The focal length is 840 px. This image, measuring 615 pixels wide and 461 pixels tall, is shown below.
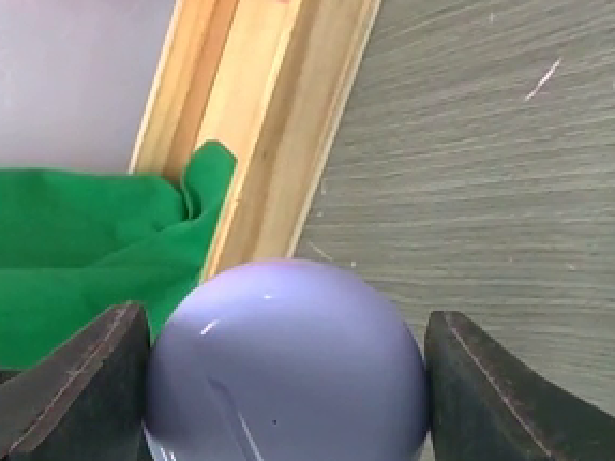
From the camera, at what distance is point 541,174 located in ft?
1.188

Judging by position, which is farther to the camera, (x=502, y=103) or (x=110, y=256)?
(x=110, y=256)

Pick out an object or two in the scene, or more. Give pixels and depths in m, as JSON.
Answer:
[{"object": "round lilac charging case", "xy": [279, 395], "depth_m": 0.137}]

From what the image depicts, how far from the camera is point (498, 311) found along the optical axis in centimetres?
37.0

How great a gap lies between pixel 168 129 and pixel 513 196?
0.401m

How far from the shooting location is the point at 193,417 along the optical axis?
13.9cm

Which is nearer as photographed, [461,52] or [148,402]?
[148,402]

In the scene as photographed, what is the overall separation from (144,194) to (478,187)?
0.362 m

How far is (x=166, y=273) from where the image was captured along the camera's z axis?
63.0 centimetres

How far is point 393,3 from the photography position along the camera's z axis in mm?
493

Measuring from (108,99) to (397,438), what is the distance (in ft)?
2.252

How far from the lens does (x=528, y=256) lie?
0.360 meters

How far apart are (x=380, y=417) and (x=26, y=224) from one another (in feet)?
1.857

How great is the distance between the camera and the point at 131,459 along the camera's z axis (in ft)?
0.446

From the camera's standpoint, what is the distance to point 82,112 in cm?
76.5

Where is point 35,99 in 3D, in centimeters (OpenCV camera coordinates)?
(-24.2, -11.6, 74.5)

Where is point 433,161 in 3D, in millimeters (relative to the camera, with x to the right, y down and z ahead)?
(64, -35, 432)

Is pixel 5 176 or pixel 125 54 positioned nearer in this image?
pixel 5 176
